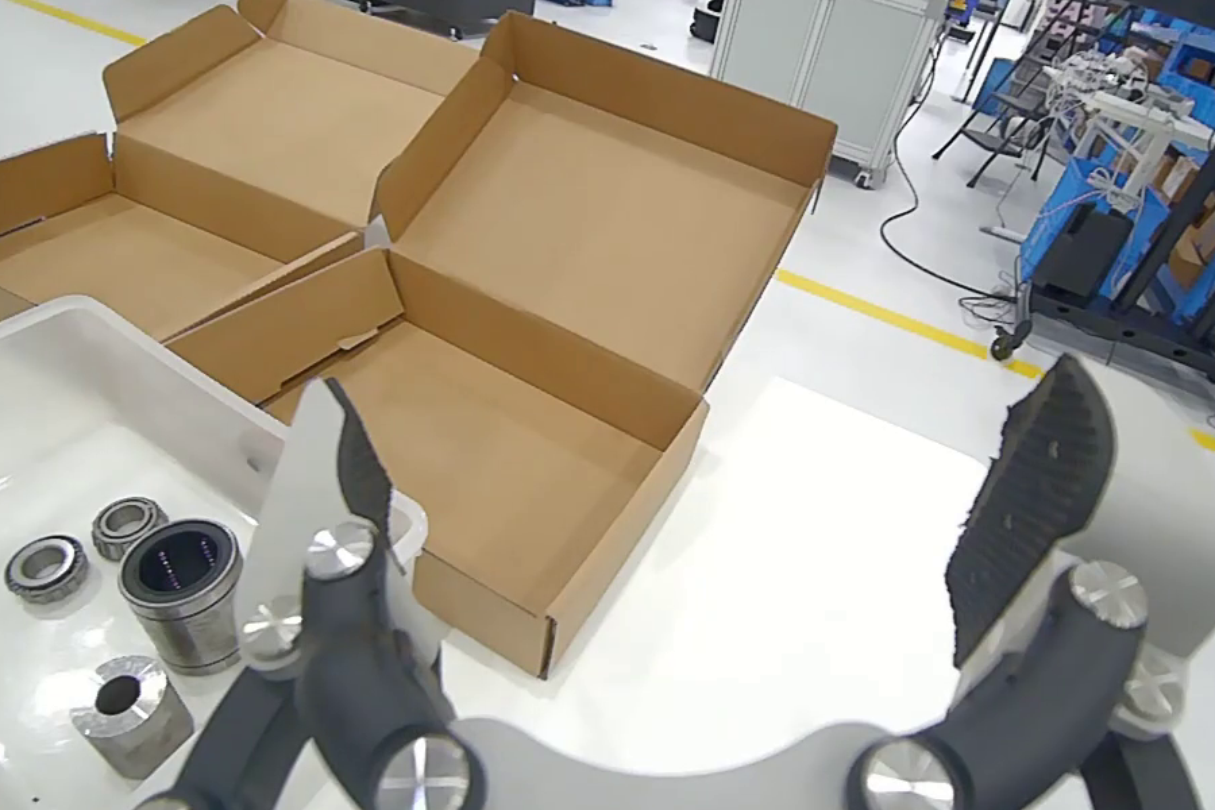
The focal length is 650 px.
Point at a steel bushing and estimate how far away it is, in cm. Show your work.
Pixel: (180, 573)
Endpoints: (180, 521), (180, 671)
Size in pixels = 671 - 521 = 150 px
Real size ≈ 7.6 cm
Distance = focal length * real size / size in pixels = 650 * 7.6 / 150 = 32.9 cm
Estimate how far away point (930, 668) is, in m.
0.410
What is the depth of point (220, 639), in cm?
31.4
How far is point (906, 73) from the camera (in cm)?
272.5
